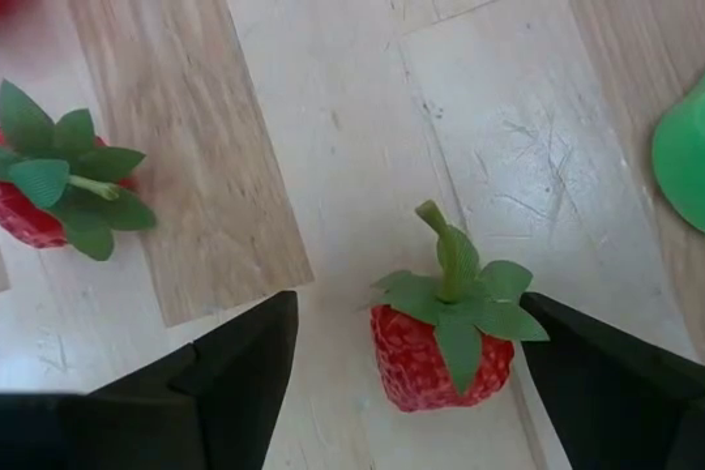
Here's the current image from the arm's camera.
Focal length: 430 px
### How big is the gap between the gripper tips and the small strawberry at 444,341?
2.9 cm

